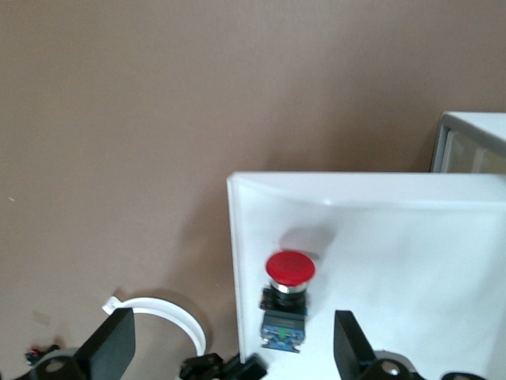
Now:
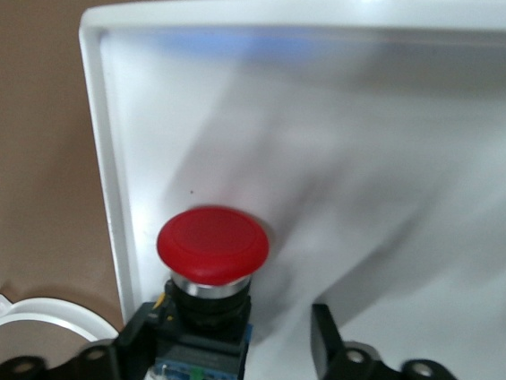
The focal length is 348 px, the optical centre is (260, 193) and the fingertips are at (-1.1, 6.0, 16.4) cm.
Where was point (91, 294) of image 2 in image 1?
[179, 295]
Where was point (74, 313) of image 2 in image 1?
[166, 307]
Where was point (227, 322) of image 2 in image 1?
[297, 305]
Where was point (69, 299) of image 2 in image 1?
[161, 298]
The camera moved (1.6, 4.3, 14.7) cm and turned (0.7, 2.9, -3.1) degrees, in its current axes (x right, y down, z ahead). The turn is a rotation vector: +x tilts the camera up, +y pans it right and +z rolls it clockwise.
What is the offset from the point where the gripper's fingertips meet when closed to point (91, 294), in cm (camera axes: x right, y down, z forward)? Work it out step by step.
In image 1: (179, 295)
Lens distortion: small
Corrected for the turn = (179, 295) rotated by (-0.7, -2.9, 3.1) degrees = (154, 296)
Parallax in x = 154 - 91 = 63 px
Pixels from centre = 154 - 260 = -106 px
Depth = (focal length · move right - pixels from centre · move ahead) / parallax = (348 · 1.6 - (-106) · 14.7) / 63 = (556.8 - (-1558.2)) / 63 = 2115 / 63 = 33.6 cm
Right of the camera ≈ -16.5 cm
Down from the camera ≈ 9.9 cm
From the fingertips = (right, down, depth) - fingertips = (-16.5, 9.9, 33.6) - (-1.1, 6.0, 16.4) = (-15.4, 3.9, 17.2) cm
Between the fingers? no
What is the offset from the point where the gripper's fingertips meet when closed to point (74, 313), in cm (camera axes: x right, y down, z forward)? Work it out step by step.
In image 1: (166, 307)
Lens distortion: small
Corrected for the turn = (166, 307) rotated by (-0.7, -2.9, 3.1) degrees = (140, 308)
Parallax in x = 140 - 74 = 66 px
Pixels from centre = 140 - 260 = -120 px
Depth = (focal length · move right - pixels from centre · move ahead) / parallax = (348 · 1.6 - (-120) · 14.7) / 66 = (556.8 - (-1764)) / 66 = 2320.8 / 66 = 35.2 cm
Right of the camera ≈ -19.0 cm
Down from the camera ≈ 12.3 cm
From the fingertips = (right, down, depth) - fingertips = (-19.0, 12.3, 35.2) - (-1.1, 6.0, 16.4) = (-17.9, 6.3, 18.8) cm
Between the fingers? no
